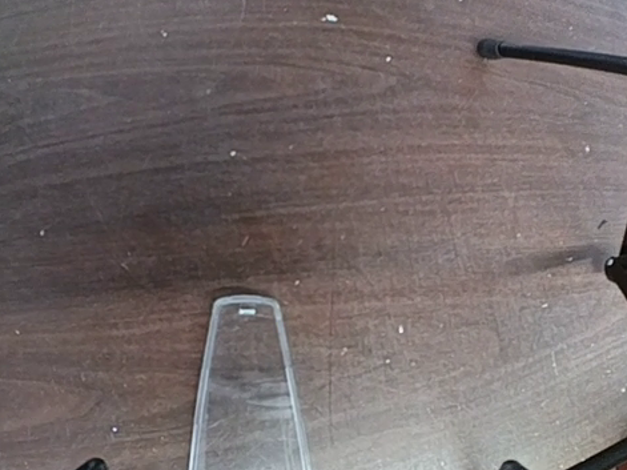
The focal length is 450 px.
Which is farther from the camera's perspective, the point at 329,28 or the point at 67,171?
the point at 329,28

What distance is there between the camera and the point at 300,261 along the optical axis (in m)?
0.27

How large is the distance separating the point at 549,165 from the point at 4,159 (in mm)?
409

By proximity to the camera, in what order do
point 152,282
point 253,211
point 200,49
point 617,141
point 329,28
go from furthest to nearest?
point 617,141 > point 329,28 > point 200,49 > point 253,211 > point 152,282

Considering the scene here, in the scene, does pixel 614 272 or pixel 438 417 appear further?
pixel 614 272

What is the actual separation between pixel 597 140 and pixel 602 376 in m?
0.21

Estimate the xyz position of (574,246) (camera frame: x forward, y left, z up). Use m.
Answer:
(0.321, -0.211, -0.007)

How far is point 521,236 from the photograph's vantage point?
12.26 inches

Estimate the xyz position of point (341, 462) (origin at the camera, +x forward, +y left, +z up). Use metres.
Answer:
(0.244, -0.018, -0.136)

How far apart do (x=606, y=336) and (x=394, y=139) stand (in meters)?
0.24

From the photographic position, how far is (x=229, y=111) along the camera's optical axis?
0.938ft

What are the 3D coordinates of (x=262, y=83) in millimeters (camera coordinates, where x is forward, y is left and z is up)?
(297, 34, 105)

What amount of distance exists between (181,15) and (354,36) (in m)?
0.13

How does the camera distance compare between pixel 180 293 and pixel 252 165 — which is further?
pixel 252 165

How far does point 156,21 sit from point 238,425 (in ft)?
0.93

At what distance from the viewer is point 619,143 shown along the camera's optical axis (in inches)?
14.53

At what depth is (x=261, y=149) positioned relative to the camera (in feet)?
0.93

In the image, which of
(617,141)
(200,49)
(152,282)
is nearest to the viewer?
(152,282)

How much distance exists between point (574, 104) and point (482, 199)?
0.549ft

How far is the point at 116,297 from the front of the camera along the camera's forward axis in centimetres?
24.1

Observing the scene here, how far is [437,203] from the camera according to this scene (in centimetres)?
30.1

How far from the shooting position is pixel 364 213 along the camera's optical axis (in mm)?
287

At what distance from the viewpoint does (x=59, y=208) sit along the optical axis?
0.25m
